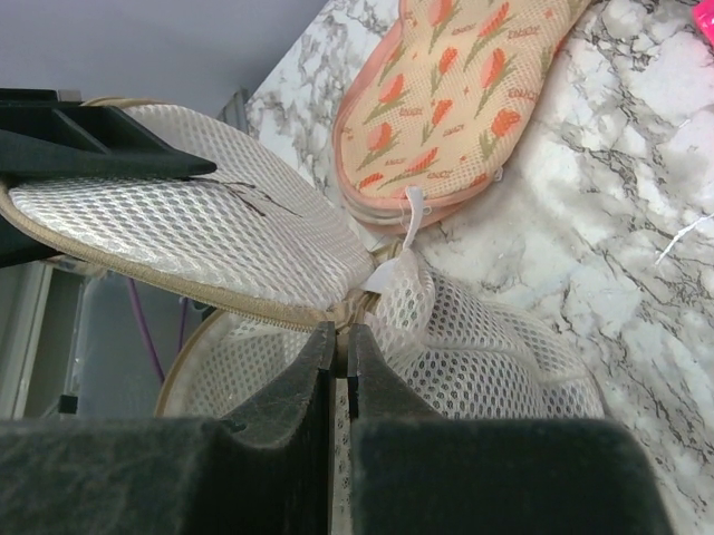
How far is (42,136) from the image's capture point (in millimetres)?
193

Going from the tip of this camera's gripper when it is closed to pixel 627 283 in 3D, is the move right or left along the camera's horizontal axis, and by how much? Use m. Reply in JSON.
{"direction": "right", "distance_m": 0.147}

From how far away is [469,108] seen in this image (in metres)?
0.35

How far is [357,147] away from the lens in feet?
1.36

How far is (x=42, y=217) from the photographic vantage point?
0.15 metres

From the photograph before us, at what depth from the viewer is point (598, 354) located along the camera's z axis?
25.0 centimetres

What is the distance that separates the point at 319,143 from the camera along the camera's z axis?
521 mm

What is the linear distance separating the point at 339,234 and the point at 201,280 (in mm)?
60

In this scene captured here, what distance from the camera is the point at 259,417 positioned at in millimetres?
77

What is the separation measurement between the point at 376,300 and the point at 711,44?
0.820ft

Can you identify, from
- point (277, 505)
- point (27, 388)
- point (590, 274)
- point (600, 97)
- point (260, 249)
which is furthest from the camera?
point (27, 388)

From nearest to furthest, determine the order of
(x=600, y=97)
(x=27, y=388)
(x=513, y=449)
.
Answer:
1. (x=513, y=449)
2. (x=600, y=97)
3. (x=27, y=388)

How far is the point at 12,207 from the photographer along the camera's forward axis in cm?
16.1

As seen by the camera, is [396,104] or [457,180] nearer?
[457,180]

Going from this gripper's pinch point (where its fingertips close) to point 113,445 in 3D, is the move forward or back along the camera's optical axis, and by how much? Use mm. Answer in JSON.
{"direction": "back", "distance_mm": 116}

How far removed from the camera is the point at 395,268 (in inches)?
6.79

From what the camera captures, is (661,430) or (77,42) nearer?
(661,430)

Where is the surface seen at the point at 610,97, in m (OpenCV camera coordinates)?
(0.157, -0.105, 0.293)

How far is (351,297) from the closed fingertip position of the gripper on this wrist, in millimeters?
19

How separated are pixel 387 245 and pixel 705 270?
21.7 cm

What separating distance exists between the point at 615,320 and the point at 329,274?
6.63 inches

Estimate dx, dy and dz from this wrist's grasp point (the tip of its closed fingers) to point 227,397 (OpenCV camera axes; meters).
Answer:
(-0.043, 0.027, 0.023)

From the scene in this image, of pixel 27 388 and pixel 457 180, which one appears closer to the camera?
pixel 457 180

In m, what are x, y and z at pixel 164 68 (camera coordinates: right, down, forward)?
(-0.270, -0.280, 0.683)

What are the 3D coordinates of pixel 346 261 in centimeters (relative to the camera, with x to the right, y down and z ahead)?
(-0.4, -0.2, 17.8)

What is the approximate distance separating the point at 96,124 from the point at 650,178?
0.28 m

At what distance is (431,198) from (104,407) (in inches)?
24.81
